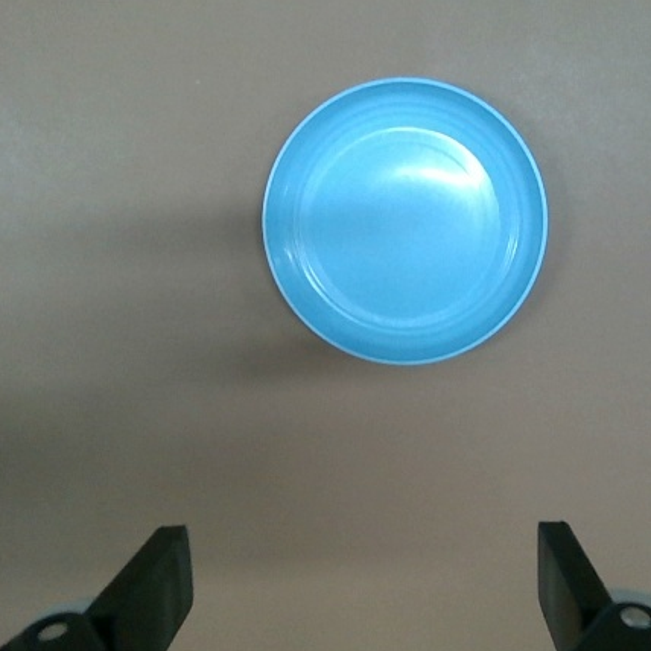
Q1. Before I do anything, I need to know how wide the round mid-blue plastic plate is. In centimetres, please.
A1. 19.6 cm.

